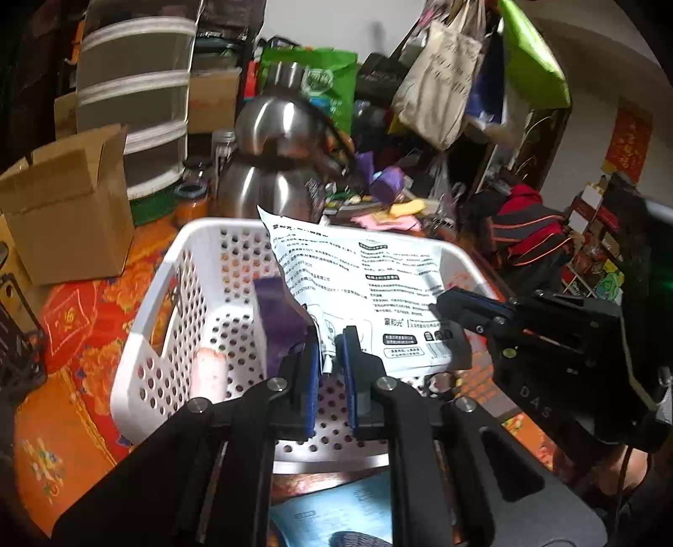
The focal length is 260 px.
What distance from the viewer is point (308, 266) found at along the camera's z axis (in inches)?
5.11

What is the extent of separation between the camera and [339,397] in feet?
0.77

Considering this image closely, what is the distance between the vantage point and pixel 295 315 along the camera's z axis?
0.603ft

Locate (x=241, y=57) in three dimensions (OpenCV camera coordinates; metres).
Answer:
(-0.285, -0.673, 0.596)

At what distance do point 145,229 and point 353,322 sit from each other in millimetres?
441

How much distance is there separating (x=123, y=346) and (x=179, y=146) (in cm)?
36.3

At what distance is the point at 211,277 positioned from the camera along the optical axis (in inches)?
10.06

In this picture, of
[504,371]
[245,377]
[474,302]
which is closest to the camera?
[504,371]

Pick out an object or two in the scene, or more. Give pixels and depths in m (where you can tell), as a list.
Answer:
- orange tablecloth (72, 320)
- cardboard box (72, 202)
- white perforated basket (168, 295): 0.172 m
- light blue packet (337, 513)
- purple pack (280, 320): 0.180 m
- steel kettle (269, 168): 0.305 m

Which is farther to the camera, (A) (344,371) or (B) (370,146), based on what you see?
(B) (370,146)

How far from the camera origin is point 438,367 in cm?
12.7

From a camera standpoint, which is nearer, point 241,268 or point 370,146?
point 241,268

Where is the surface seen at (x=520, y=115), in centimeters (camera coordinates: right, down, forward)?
(61.0, -48.3, 55.2)

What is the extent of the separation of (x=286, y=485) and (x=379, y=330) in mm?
177

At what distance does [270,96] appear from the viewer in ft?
0.88

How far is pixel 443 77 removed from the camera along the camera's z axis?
1.787 feet

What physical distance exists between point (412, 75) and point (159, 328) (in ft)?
2.69

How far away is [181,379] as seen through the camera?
0.18m
